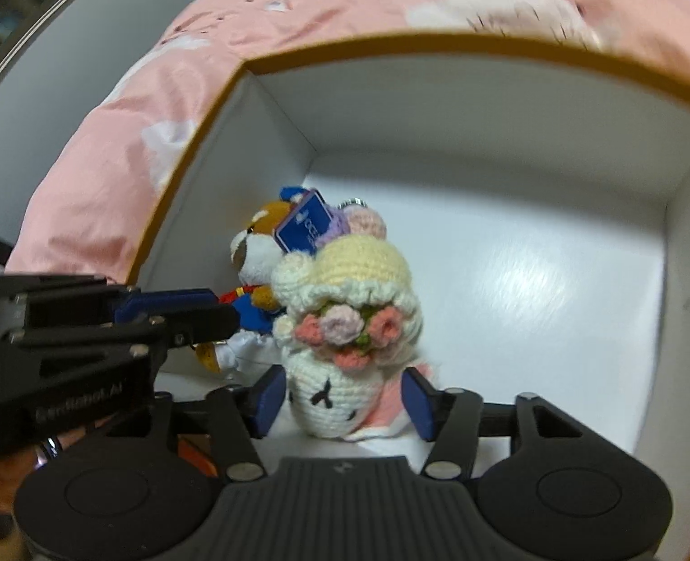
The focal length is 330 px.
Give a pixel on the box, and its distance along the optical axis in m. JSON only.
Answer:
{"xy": [333, 53], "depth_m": 0.164}

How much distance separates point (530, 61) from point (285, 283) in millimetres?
168

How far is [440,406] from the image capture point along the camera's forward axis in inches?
3.62

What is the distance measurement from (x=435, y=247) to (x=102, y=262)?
10.06 inches

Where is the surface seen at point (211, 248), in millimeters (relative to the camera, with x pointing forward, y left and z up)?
(213, 89, 22)

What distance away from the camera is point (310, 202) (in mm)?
189

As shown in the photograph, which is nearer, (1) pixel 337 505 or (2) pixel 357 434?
(1) pixel 337 505

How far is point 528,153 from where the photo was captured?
0.185m

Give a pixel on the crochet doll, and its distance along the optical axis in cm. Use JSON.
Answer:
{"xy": [351, 347], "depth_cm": 15.4}

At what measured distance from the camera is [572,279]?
0.174 m

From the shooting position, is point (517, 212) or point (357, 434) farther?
point (517, 212)

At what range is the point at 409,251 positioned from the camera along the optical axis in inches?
8.78

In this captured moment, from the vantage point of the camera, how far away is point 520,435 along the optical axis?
6.3cm

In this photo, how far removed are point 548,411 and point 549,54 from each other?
15.1cm

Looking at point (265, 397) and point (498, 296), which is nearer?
point (265, 397)

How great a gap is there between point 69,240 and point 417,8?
1.314 ft

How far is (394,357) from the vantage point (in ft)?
0.534

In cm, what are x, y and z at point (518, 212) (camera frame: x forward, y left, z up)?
(20.0, -11.4, 4.5)

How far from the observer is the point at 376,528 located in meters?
0.040
